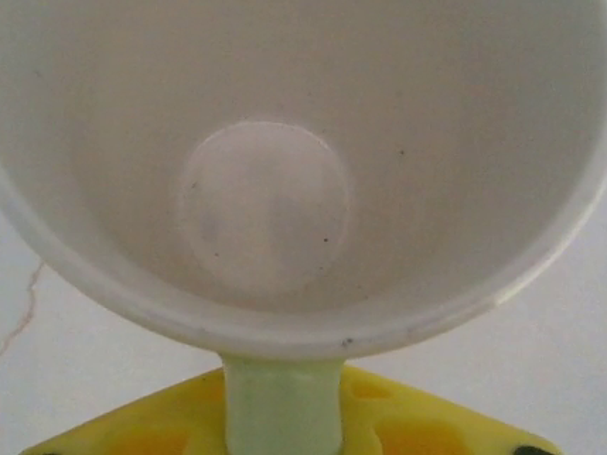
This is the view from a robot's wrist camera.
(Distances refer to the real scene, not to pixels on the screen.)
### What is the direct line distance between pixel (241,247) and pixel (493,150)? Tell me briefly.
The estimated distance from pixel (493,150) to pixel (241,247) is 8.5 centimeters.

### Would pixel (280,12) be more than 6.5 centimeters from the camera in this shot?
Yes.

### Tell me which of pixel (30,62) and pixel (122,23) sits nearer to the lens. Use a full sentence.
In this photo, of pixel (30,62) and pixel (122,23), the one closer to the camera is pixel (30,62).

